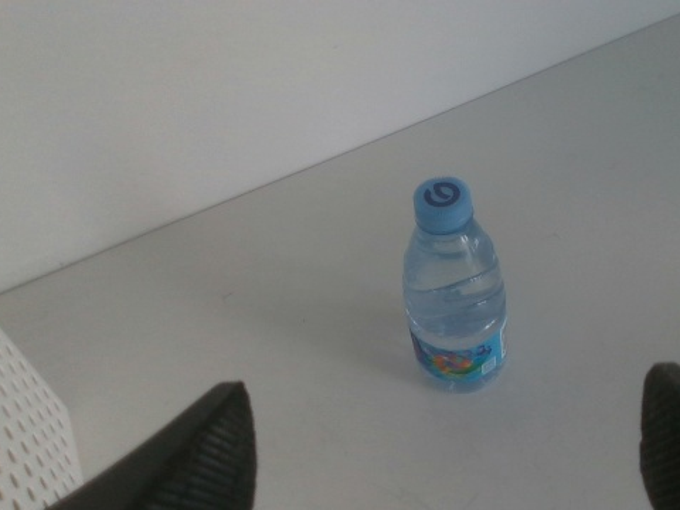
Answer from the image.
For a straight-on approach to the white perforated plastic basket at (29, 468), shift the end effector 9.1 inches left and 6.6 inches down.
The fingertips would draw level with the white perforated plastic basket after a forward move of 7.6 inches.
The along-axis distance from the fingertips to the bottle works out to 9.3 inches.
